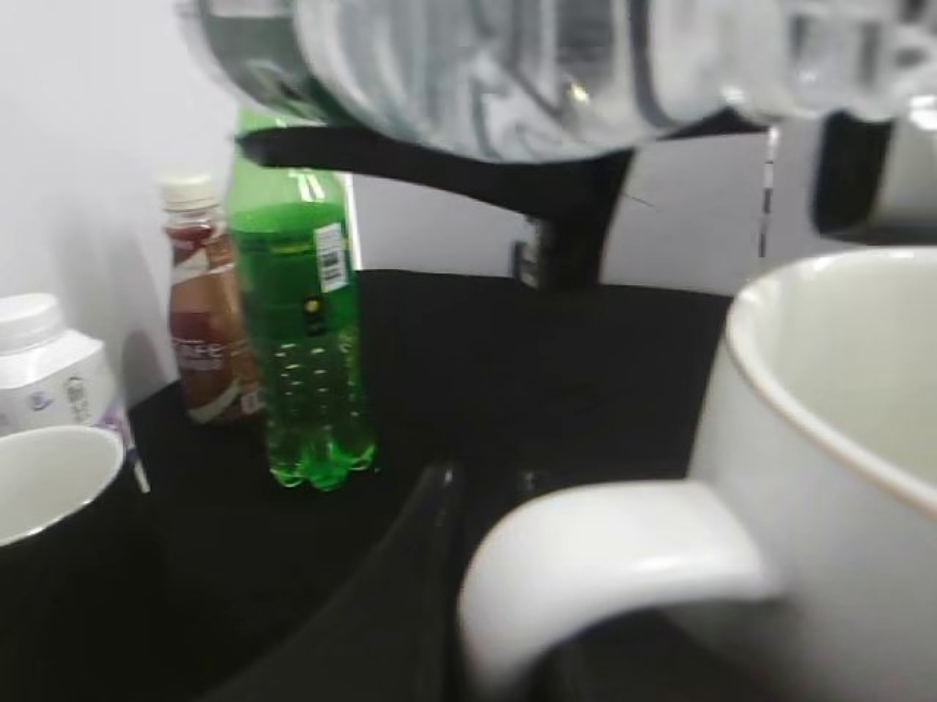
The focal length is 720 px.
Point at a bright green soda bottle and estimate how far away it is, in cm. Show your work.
Location: (284, 211)
Endpoints: (248, 327), (357, 312)
Apparent size = sqrt((357 - 248)^2 + (327 - 312)^2) = 110 px
True size: about 5.6 cm
Depth = focal length * true size / apparent size = 720 * 5.6 / 110 = 36.7 cm
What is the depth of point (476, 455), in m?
0.43
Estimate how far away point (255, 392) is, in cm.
47.8
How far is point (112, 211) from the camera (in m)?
0.48
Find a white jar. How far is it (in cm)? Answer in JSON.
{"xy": [56, 379], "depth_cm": 35.6}
